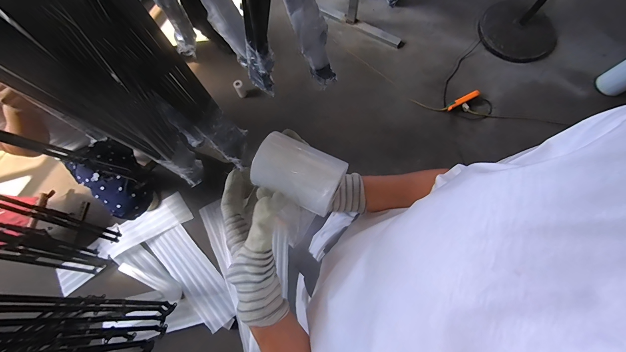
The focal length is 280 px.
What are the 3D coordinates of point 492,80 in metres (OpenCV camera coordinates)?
(1.024, -0.543, 1.578)

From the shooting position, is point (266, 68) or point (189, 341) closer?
point (266, 68)

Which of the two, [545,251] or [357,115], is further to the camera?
[357,115]

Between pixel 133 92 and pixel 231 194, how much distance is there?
399 millimetres

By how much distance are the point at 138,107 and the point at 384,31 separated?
5.071 feet

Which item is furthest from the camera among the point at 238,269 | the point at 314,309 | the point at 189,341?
the point at 189,341

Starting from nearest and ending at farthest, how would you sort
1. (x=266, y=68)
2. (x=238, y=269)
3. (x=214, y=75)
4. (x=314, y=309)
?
(x=238, y=269) < (x=314, y=309) < (x=266, y=68) < (x=214, y=75)

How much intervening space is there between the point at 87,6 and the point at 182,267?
114.2cm

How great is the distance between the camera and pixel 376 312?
0.700ft

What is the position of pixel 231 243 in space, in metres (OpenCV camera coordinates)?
(-0.090, 0.073, 0.303)

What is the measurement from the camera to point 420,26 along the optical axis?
171.0cm

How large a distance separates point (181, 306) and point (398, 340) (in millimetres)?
1335

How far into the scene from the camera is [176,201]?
141.6 centimetres

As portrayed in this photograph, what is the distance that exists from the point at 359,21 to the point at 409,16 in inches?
12.94

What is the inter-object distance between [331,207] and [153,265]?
4.199 ft

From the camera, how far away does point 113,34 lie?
1.689ft

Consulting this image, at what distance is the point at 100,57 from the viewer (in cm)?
50.8

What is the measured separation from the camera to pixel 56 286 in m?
1.311

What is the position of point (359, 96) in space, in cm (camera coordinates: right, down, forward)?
(25.7, -43.4, 151.5)

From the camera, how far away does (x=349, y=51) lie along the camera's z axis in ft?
5.406

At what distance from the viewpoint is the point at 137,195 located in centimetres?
104.7

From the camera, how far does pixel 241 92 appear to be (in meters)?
1.513
